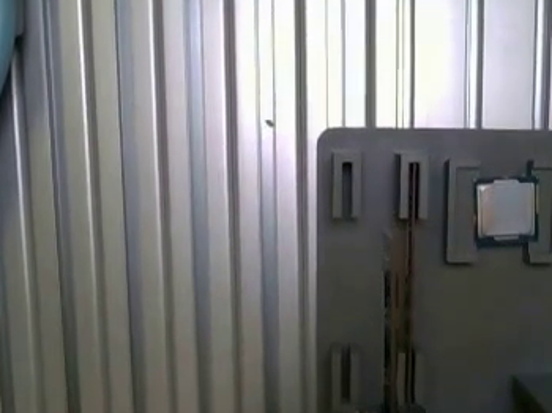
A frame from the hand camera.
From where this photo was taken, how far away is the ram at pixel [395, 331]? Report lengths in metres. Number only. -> 0.348
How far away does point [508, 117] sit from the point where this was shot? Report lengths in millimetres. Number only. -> 350
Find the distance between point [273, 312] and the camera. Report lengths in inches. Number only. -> 14.5
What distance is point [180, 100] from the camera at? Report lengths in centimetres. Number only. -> 36.7
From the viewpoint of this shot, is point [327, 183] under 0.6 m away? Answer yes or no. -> yes
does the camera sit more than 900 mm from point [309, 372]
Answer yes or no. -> no
